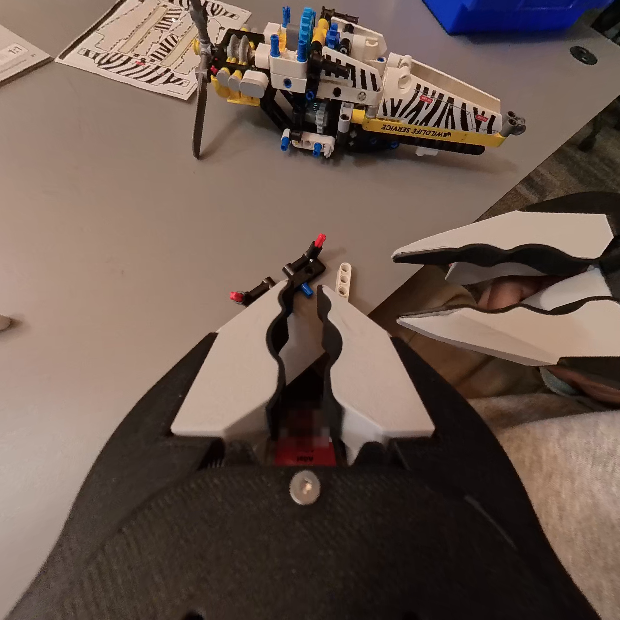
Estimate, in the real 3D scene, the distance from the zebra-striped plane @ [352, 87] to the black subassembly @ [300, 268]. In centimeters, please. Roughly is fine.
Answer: 12
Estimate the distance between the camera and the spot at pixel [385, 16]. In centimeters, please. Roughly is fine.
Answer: 28
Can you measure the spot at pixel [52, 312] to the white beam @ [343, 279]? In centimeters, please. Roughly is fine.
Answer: 16
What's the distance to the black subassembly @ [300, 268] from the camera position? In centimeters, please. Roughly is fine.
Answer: 16
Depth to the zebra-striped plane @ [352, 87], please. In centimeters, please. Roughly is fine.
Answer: 16
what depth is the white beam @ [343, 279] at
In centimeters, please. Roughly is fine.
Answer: 17
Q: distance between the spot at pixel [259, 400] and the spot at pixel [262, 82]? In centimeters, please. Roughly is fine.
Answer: 19
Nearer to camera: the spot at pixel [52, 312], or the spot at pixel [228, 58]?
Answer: spot at pixel [52, 312]
